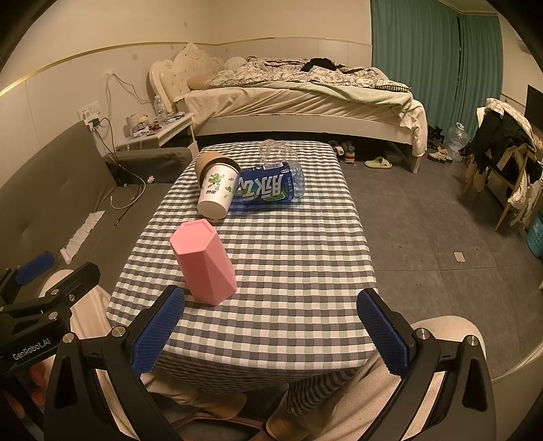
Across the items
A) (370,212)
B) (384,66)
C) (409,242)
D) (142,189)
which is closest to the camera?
(142,189)

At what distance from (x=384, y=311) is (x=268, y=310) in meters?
0.180

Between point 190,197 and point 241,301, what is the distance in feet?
0.853

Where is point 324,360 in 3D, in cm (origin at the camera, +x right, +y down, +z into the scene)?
(5.8, 14.4, 19.1)

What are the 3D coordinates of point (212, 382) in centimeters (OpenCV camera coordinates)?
(-9.6, 25.2, 26.2)

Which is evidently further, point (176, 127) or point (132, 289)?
point (176, 127)

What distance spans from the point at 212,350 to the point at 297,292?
0.417 ft

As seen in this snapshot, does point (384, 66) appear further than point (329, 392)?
Yes

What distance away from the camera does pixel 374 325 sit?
0.084 meters

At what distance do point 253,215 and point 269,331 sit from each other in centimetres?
20.5

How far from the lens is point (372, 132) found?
4.209 feet

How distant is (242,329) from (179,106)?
67.52 inches

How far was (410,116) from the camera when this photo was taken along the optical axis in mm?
1122

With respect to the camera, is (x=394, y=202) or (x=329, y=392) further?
(x=394, y=202)

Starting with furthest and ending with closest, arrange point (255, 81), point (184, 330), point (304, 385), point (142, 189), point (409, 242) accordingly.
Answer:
1. point (255, 81)
2. point (409, 242)
3. point (142, 189)
4. point (304, 385)
5. point (184, 330)

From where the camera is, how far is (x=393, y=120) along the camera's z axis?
1.186 metres

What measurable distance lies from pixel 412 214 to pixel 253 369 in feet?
4.246

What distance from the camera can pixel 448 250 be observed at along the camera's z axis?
0.869 meters

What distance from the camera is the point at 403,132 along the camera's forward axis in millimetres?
1224

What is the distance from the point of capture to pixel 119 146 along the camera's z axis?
39.44 inches

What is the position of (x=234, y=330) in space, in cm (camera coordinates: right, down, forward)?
(-4.3, 12.0, 22.3)

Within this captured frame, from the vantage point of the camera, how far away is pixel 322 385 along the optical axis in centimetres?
24.1

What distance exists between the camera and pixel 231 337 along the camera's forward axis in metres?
0.216
